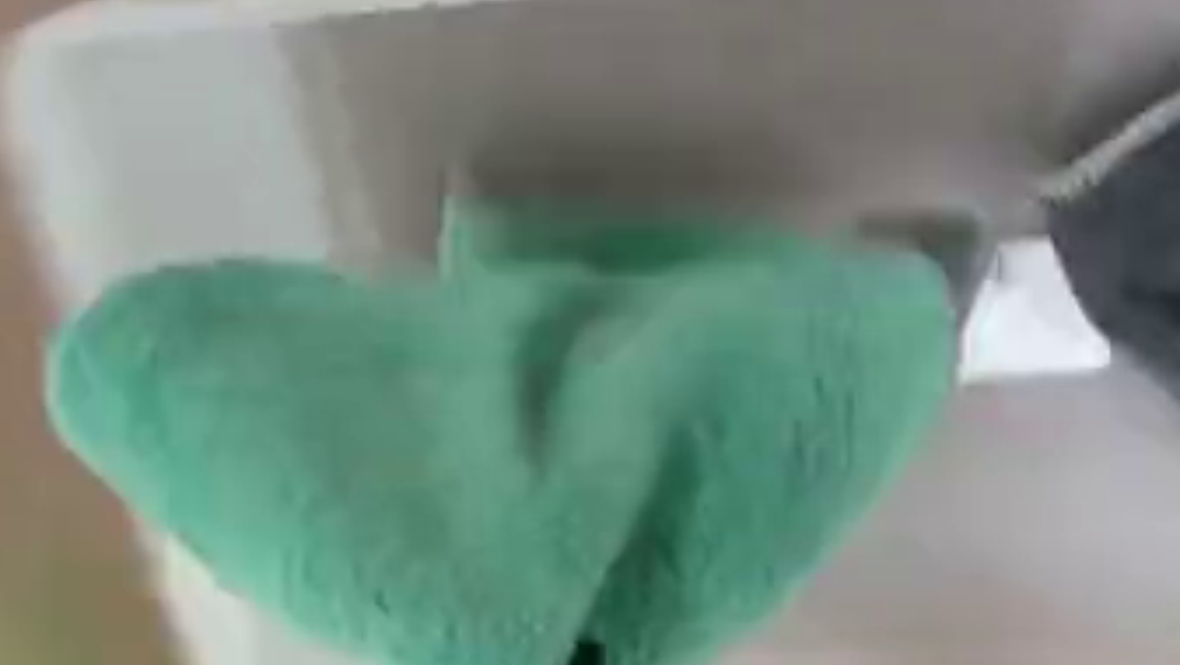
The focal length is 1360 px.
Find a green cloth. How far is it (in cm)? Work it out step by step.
Position in the image: (611, 428)
Endpoints: (59, 421), (875, 494)
Apparent span = sqrt((875 - 59)^2 + (494 - 421)^2) = 819 px
Physical span: about 10.4 cm
Depth = focal length * physical span / apparent span = 1360 * 10.4 / 819 = 17.3 cm
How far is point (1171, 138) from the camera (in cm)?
28.4
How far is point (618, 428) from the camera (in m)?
0.17
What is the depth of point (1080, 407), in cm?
32.9
